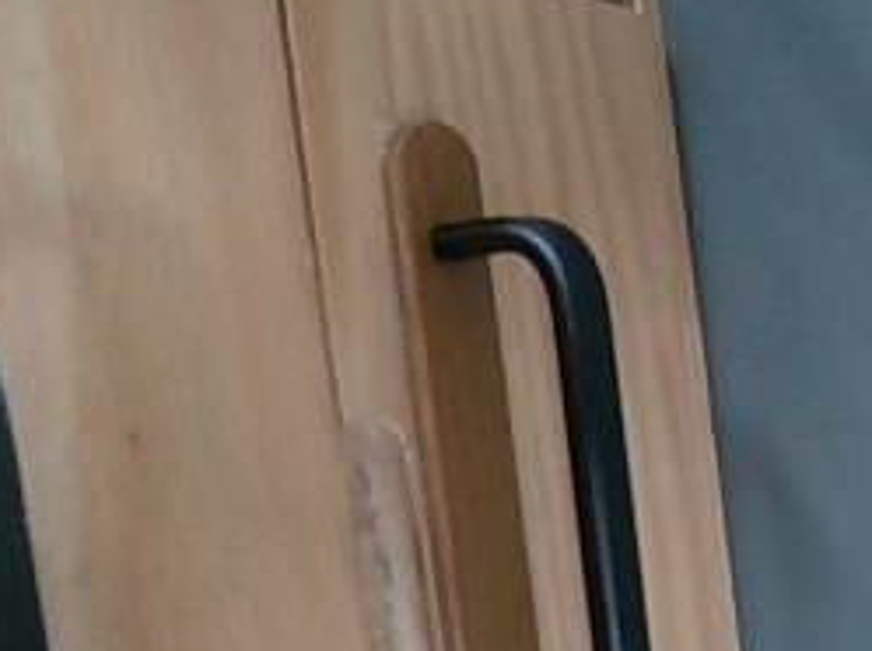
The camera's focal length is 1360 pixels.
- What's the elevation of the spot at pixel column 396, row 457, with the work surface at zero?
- 159 millimetres
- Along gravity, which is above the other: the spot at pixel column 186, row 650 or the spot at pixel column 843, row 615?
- The spot at pixel column 186, row 650
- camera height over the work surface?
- 364 millimetres
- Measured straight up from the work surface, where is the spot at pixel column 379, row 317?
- 158 millimetres
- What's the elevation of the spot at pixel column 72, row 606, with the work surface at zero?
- 239 millimetres
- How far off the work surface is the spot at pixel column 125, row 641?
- 231 millimetres
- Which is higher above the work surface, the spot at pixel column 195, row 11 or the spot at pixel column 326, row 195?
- The spot at pixel column 195, row 11
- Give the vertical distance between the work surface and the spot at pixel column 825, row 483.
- 0 millimetres
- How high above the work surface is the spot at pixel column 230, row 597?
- 208 millimetres
